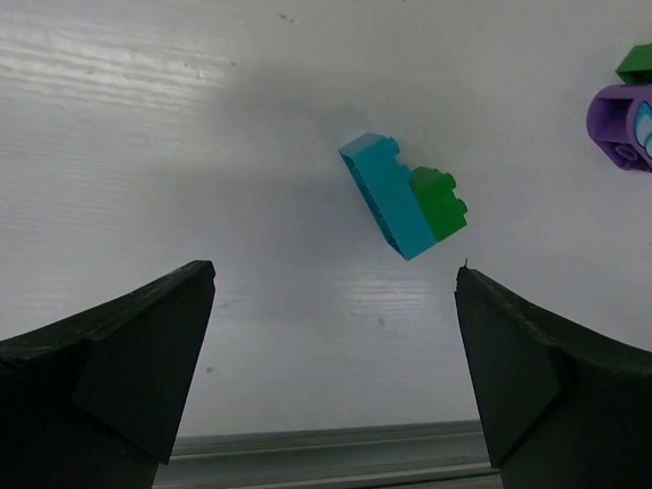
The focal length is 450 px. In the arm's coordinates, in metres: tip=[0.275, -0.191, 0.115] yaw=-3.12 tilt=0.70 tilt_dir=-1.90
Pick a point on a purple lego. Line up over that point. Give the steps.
Purple lego: pixel (642, 124)
Going straight down, the gripper lands at: (288, 215)
Error right in the picture ≈ 0.192 m
Error up in the picture ≈ 0.049 m
Picture right, in the arm's axes = (cos(yaw), sin(yaw)) = (cos(-3.12), sin(-3.12)) = (-1.000, -0.022)
Picture up, in the arm's axes = (-sin(yaw), cos(yaw)) = (0.022, -1.000)
Move = error right × picture right + error up × picture up = 0.192 × (-1.000, -0.022) + 0.049 × (0.022, -1.000) = (-0.191, -0.053) m
Target = tip + move = (0.275, -0.191) + (-0.191, -0.053) = (0.084, -0.244) m
Length of the move = √((-0.191)² + (-0.053)²) = 0.198 m
Already lined up (within 0.02 m)? 0.198 ≥ 0.02, so no
